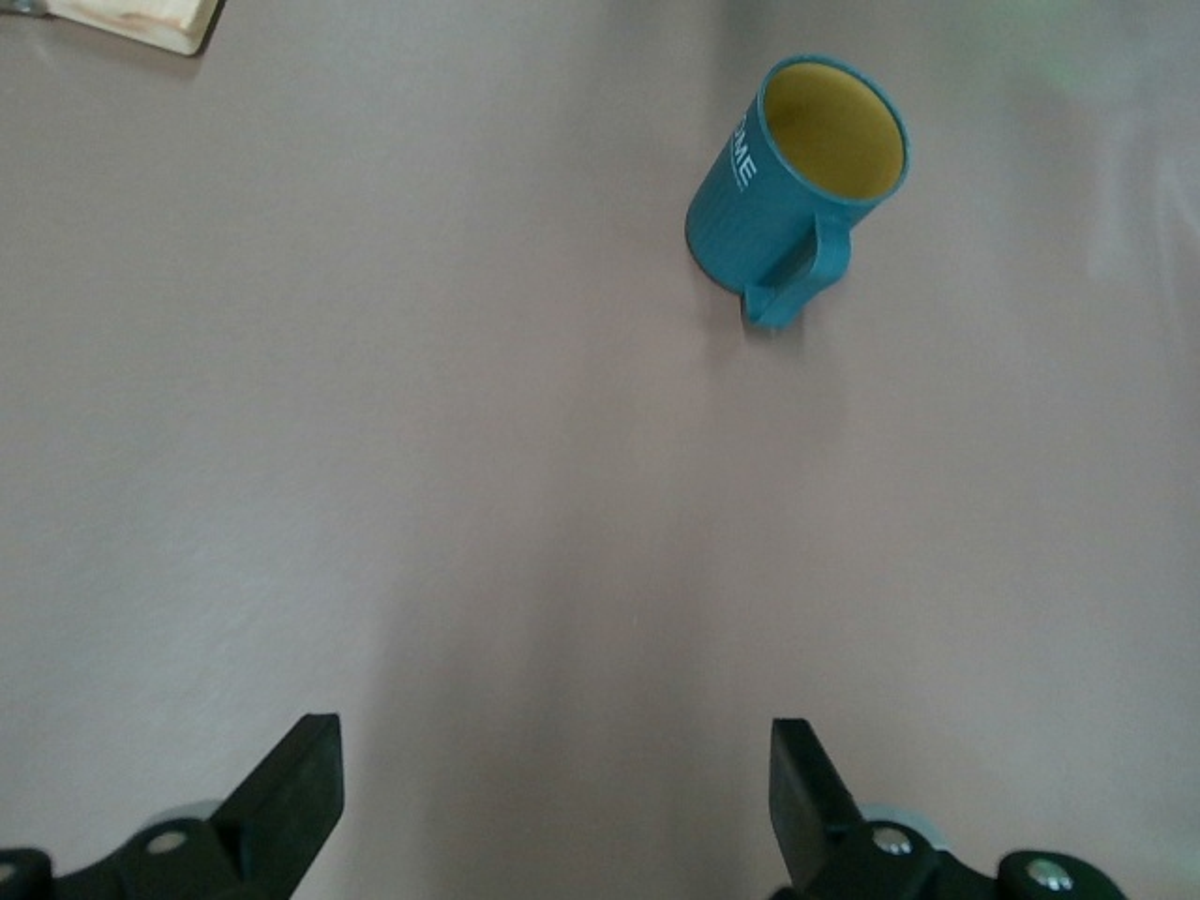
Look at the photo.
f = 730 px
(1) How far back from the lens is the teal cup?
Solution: The estimated depth of the teal cup from the camera is 15.0 inches.
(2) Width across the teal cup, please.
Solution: Measured across, the teal cup comes to 2.8 inches.
